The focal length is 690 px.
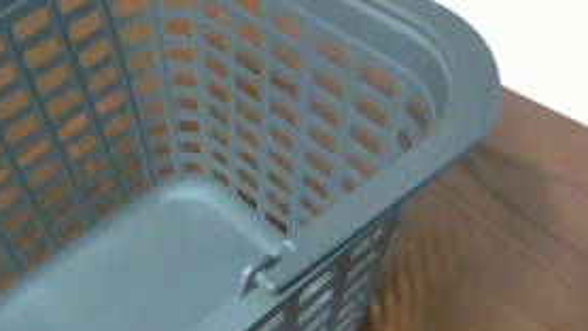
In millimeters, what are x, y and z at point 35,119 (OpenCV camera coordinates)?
(-187, -34, 483)

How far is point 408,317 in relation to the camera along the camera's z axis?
56.4cm

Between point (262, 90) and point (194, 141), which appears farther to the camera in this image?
point (194, 141)

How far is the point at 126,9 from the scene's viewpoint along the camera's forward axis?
488 millimetres

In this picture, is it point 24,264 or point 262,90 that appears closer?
point 262,90

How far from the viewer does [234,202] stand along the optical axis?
1.982 feet

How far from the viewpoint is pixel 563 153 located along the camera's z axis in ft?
2.218

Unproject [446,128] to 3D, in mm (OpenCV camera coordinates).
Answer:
(63, -15, 315)

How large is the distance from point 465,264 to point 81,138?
0.329 m

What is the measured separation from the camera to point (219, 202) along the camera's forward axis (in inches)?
24.06

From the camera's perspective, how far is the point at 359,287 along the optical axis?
399 mm

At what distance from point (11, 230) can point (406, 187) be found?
1.105 feet

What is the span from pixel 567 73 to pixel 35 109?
1.559ft

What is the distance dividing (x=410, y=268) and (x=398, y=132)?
0.747 feet

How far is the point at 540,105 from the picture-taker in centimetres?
71.8

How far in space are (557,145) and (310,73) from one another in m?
0.336

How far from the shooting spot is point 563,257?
0.601m

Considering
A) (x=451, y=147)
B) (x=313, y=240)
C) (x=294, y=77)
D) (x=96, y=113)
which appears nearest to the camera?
(x=313, y=240)

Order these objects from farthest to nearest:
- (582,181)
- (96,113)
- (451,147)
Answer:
(582,181) > (96,113) > (451,147)

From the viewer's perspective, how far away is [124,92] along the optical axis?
20.82 inches

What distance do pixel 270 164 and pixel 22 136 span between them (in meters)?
0.184

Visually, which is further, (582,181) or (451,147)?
(582,181)

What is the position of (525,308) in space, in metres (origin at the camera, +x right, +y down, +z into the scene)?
(0.177, 0.114, 0.569)
